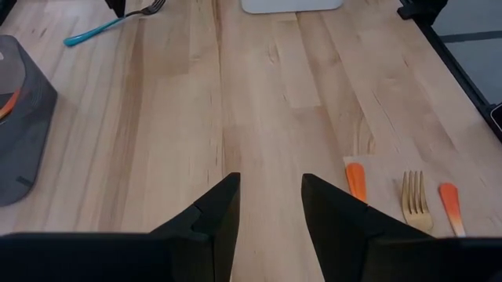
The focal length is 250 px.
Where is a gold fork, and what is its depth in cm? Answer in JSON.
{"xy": [413, 203], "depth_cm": 27.1}
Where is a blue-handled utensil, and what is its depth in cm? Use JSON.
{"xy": [74, 40], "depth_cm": 41.9}
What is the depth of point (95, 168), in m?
0.302
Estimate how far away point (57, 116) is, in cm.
34.4
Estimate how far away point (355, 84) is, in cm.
36.1
